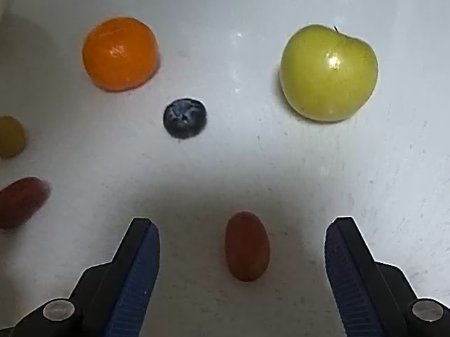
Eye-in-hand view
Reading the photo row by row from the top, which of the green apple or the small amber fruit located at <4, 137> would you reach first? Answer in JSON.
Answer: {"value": "the green apple"}
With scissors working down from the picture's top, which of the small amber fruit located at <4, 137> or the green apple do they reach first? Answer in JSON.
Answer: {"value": "the green apple"}
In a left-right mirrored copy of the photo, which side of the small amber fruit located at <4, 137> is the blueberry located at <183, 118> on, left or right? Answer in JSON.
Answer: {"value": "left"}
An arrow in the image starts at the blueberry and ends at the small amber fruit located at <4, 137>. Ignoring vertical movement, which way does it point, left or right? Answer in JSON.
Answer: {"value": "left"}
